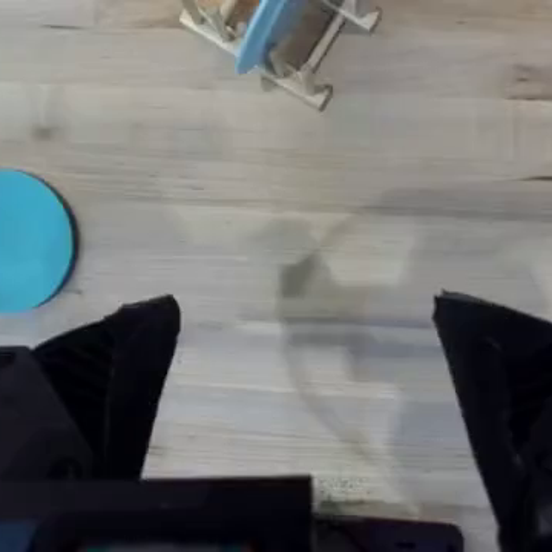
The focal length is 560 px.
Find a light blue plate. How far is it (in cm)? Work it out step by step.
Pixel: (5, 232)
Endpoints: (4, 170), (4, 312)
Size in pixels = 312 - 170 = 142 px
Actual size ≈ 11.3 cm
Depth = focal length × actual size / size in pixels = 560 × 11.3 / 142 = 44.6 cm
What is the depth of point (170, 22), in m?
0.438
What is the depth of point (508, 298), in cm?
43.4
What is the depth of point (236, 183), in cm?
44.2
